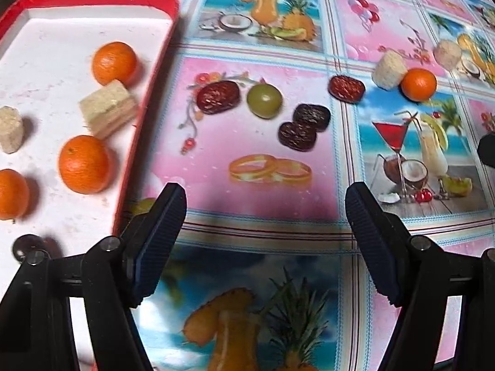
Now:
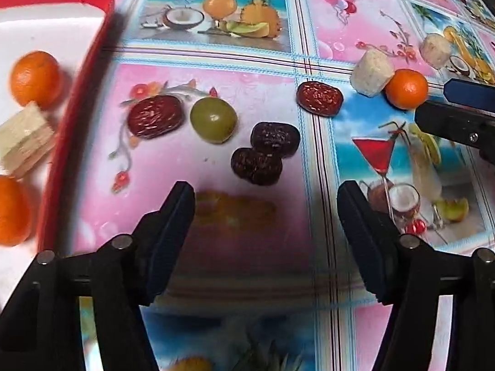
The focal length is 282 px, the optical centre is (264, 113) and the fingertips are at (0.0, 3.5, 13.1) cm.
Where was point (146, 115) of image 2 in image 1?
[213, 94]
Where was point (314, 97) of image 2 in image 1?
[342, 87]
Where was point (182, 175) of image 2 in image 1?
[238, 142]
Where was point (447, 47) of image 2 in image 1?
[457, 51]
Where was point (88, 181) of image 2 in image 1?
[160, 145]
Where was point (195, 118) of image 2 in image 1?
[250, 99]
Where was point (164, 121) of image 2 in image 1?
[227, 99]
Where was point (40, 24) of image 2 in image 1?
[108, 21]
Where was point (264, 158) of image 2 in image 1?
[303, 129]
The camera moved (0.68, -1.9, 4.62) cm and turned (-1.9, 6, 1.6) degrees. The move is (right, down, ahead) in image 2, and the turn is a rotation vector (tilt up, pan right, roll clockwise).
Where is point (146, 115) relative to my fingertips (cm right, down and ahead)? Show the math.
Match in image 1: (213, 94)
Lens distortion: too large to triangulate
Depth by eye ≈ 14.1 cm
Right of the camera ≈ -6.3 cm
Down from the camera ≈ 0.1 cm
From the fingertips = (right, down, depth) - fingertips = (-6.3, 0.1, 14.1) - (0.0, 3.5, 13.1) = (-6.3, -3.4, 1.0) cm
Would closing now pinch that exact spot? no
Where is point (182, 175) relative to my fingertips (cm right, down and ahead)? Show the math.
Match in image 1: (238, 142)
Lens distortion: small
Without the rotation = (238, 142) rotated by (1.9, -6, -1.6) degrees = (209, 134)
Disparity in y = 134 - 175 = -41 px
Pixels from centre = 134 - 113 = 21 px
Depth = (focal length · move down - pixels from centre · move ahead) / disparity = (282 · (-1.9) - 21 · 4.62) / (-41) = (-535.8 - 97.02) / (-41) = -632.82 / (-41) = 15.4 cm
Right of the camera ≈ -4.7 cm
Down from the camera ≈ 3.6 cm
From the fingertips = (right, down, depth) - fingertips = (-4.7, 3.6, 15.4) - (0.0, 3.5, 13.1) = (-4.7, 0.1, 2.3) cm
Would closing now pinch that exact spot? no
